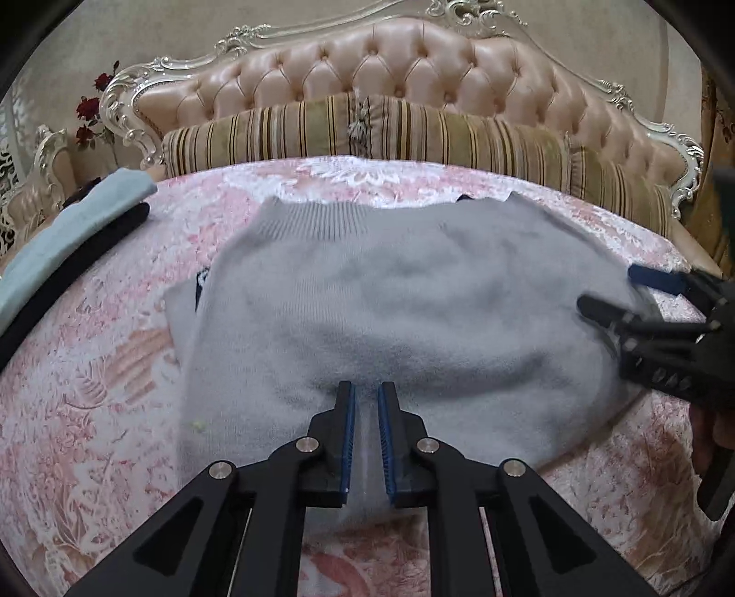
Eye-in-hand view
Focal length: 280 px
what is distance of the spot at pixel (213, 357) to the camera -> Judging by eye, the spot at pixel (213, 357) is 0.119 metres from the camera.
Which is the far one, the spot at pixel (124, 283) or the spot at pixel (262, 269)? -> Seen from the camera, of the spot at pixel (124, 283) and the spot at pixel (262, 269) the further one is the spot at pixel (124, 283).
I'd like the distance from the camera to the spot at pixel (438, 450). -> The range from the camera to the spot at pixel (438, 450) is 0.074 metres.
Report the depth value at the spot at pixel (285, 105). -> The spot at pixel (285, 105) sits 0.505 metres from the camera.
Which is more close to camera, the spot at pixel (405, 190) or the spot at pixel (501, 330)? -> Checking the spot at pixel (405, 190) against the spot at pixel (501, 330), the one with less depth is the spot at pixel (501, 330).
